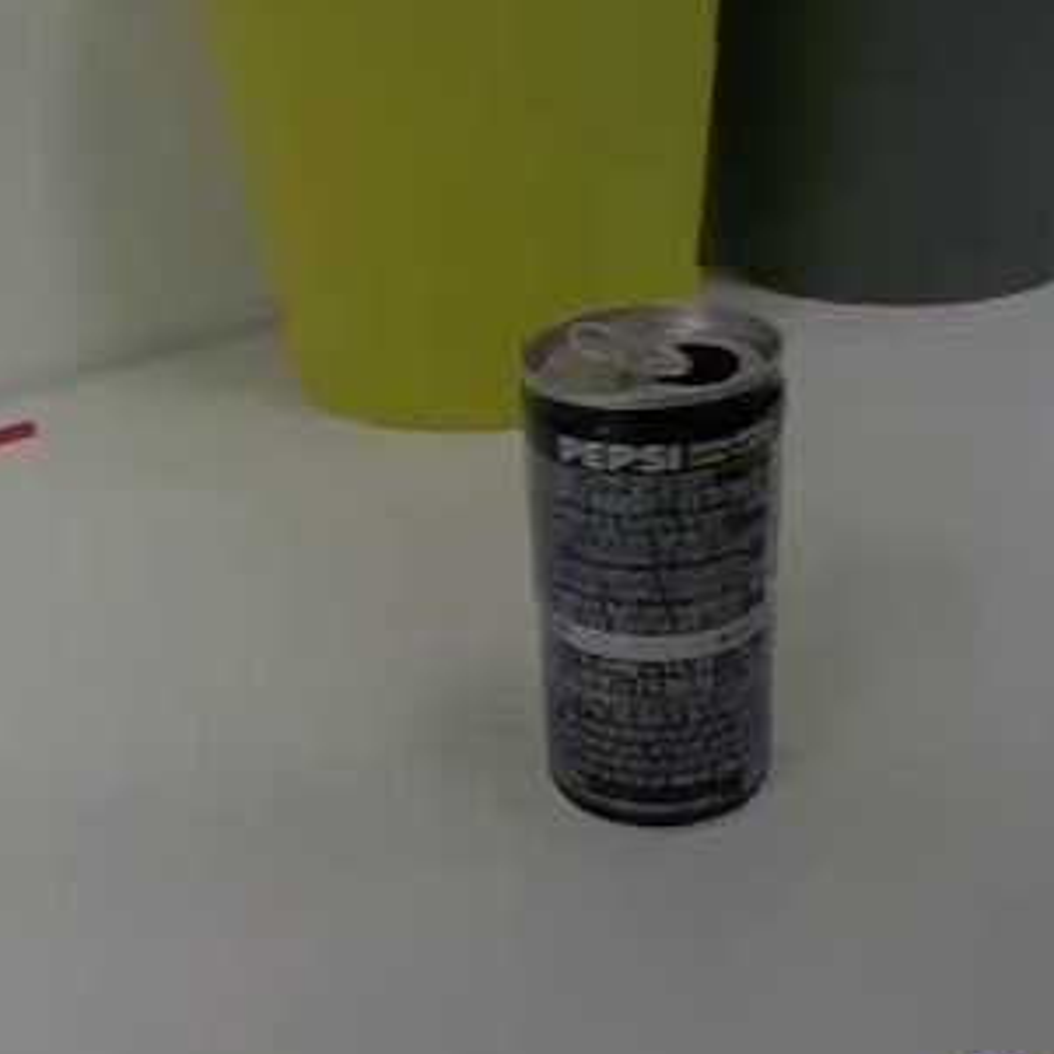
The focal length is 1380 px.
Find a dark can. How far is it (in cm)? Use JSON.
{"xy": [653, 477], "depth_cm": 26.0}
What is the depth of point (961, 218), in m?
0.54
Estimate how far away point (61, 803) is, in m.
0.34
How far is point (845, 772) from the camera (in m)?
0.32
